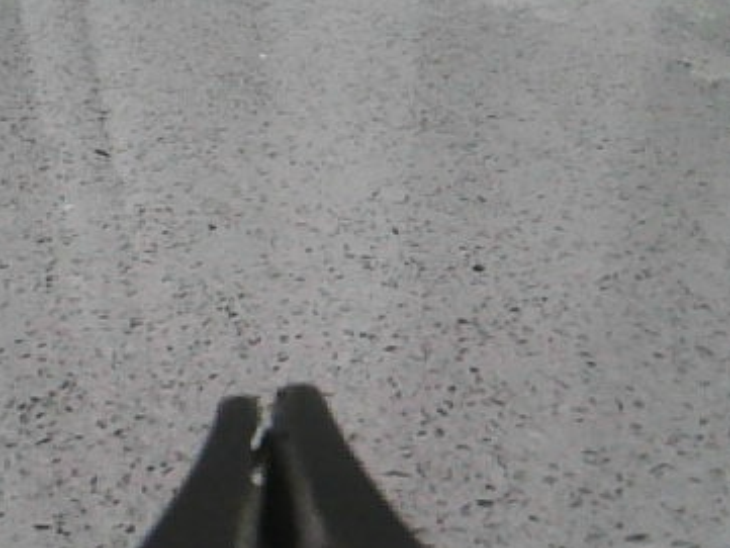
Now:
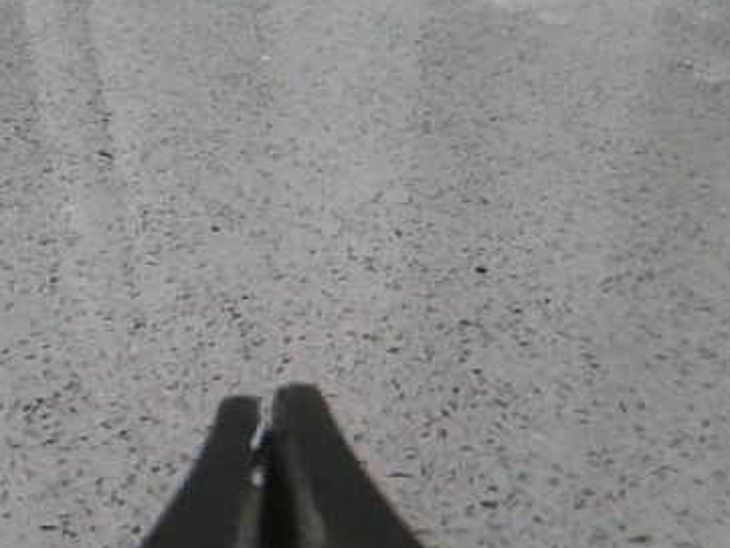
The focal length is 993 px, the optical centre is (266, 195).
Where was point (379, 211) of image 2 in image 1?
[376, 209]
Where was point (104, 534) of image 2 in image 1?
[98, 534]
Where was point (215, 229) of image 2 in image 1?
[211, 227]
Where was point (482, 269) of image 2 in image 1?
[479, 268]
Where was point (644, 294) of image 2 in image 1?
[641, 292]
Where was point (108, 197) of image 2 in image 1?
[104, 195]
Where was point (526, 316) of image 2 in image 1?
[523, 314]
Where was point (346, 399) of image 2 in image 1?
[343, 398]
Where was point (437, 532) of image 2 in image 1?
[434, 531]
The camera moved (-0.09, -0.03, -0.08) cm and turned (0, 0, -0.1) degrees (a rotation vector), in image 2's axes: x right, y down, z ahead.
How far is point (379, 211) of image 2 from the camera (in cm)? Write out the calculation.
Match in image 1: (376, 209)
Lens distortion: small
With the camera's turn undone = (376, 209) rotated by (0, 0, 0.1) degrees = (376, 209)
Parallax in x = 376 - 379 = -3 px, too small to triangulate
Depth ≈ 29.2 cm
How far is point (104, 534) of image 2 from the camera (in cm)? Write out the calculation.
Match in image 1: (98, 534)
Lens distortion: small
With the camera's turn undone = (98, 534) rotated by (0, 0, 0.1) degrees = (97, 534)
Parallax in x = 97 - 104 = -7 px, too small to triangulate
Depth ≈ 19.0 cm
